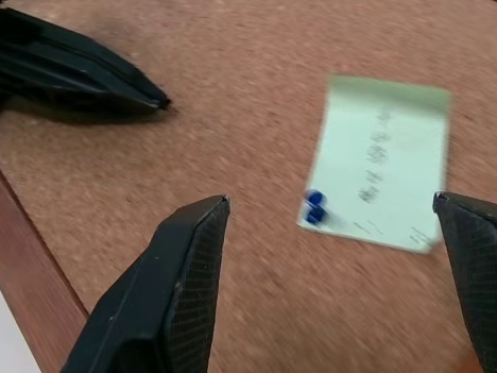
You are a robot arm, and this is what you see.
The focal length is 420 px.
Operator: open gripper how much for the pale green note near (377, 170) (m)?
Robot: Just about 0.057 m.
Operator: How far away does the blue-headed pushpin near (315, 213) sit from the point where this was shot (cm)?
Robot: Its depth is about 16.8 cm.
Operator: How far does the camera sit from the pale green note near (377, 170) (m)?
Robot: That's 0.184 m.
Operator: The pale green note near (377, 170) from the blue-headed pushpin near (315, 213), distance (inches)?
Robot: They're about 1.5 in apart.
